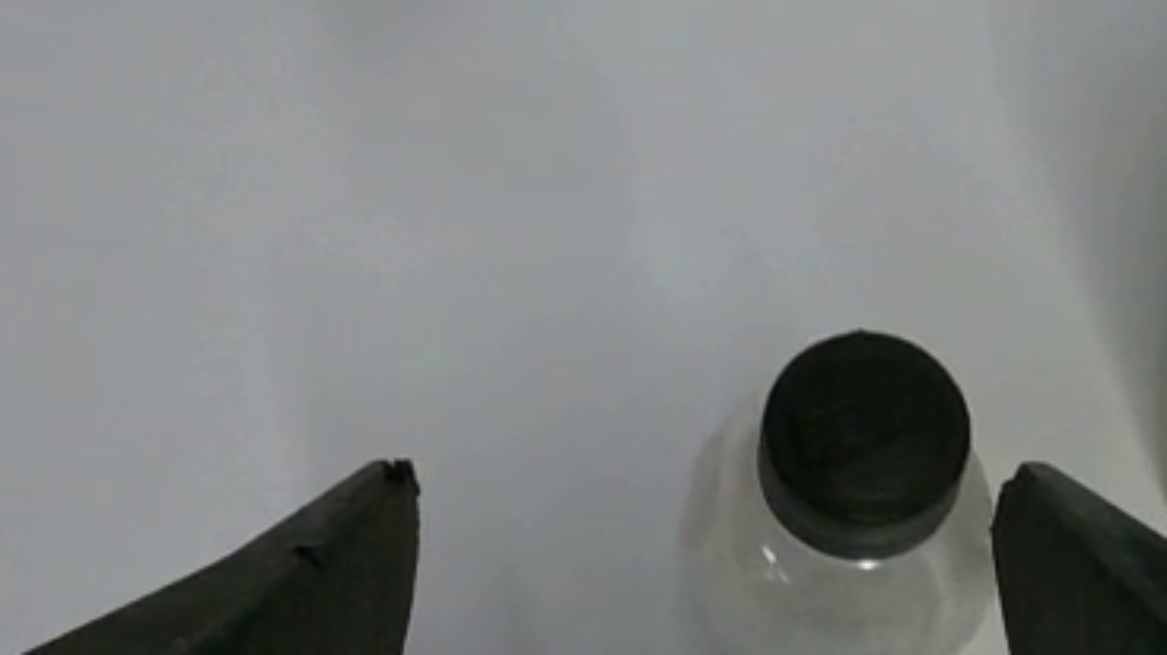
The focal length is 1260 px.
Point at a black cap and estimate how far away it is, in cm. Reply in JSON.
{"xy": [866, 414], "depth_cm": 17.6}
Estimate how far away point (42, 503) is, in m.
0.333
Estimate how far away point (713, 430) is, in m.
0.337
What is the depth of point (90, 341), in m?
0.353
